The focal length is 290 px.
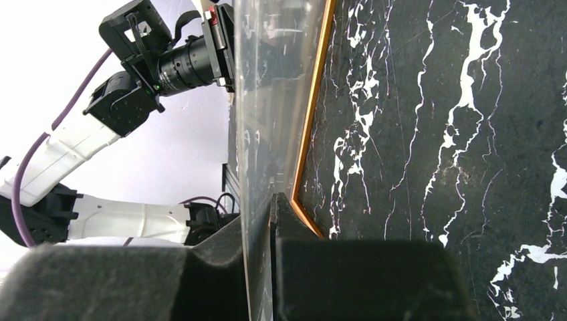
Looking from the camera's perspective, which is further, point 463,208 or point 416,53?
point 416,53

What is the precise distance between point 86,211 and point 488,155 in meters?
0.556

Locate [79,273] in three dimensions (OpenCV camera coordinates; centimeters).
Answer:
(-2.2, 1.2, 3.1)

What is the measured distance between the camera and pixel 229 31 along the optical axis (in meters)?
0.342

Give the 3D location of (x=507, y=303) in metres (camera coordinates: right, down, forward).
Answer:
(0.130, 0.082, 0.167)

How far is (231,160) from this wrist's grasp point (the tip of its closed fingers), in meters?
0.692

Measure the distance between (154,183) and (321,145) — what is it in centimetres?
66.2

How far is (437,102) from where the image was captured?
0.204m

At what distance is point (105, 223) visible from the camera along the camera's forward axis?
498 mm

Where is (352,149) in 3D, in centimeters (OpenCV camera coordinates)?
(7.0, -1.4, 30.0)

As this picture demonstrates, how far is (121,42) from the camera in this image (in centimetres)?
34.7

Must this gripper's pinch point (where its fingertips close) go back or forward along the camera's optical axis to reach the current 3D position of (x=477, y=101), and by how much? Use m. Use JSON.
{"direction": "forward", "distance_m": 0.028}

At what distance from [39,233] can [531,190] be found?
578 mm

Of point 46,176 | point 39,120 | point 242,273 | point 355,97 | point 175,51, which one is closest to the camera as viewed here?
point 242,273

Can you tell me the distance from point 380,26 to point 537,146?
0.159m

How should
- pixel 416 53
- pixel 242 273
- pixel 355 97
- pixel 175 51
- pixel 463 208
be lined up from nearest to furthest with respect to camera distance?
pixel 242 273 < pixel 463 208 < pixel 416 53 < pixel 355 97 < pixel 175 51

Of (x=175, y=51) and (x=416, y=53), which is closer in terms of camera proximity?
(x=416, y=53)

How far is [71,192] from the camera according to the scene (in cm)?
48.1

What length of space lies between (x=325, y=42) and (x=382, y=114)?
0.130m

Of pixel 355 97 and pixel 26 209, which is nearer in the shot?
pixel 355 97

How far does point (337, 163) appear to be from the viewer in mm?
325

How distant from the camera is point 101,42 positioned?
0.699 metres

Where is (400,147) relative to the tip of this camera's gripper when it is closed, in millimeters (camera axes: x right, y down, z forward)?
(104, -31, 90)

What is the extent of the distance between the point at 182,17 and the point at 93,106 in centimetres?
15.8

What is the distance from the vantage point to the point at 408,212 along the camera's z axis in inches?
9.16

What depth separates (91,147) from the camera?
1.307 ft

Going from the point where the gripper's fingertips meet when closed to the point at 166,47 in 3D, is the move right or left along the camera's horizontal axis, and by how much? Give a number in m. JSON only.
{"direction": "left", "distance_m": 0.143}
